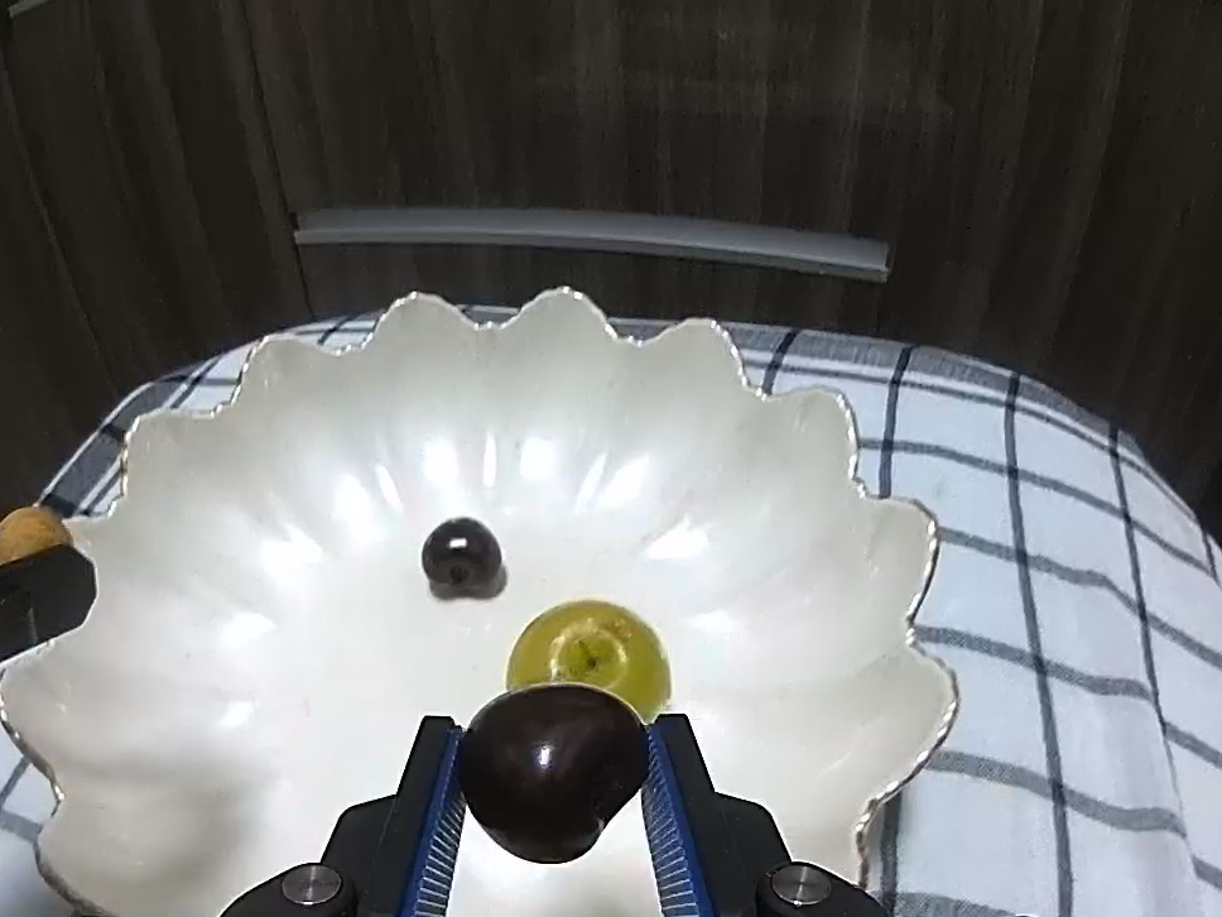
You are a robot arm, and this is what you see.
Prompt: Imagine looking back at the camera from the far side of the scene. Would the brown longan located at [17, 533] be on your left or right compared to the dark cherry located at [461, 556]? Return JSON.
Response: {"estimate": "right"}

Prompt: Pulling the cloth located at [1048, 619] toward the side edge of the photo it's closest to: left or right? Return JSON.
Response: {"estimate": "right"}

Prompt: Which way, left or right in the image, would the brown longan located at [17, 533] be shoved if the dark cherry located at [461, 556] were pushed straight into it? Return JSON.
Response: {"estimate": "left"}

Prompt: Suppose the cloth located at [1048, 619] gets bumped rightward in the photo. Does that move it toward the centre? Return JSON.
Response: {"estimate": "no"}

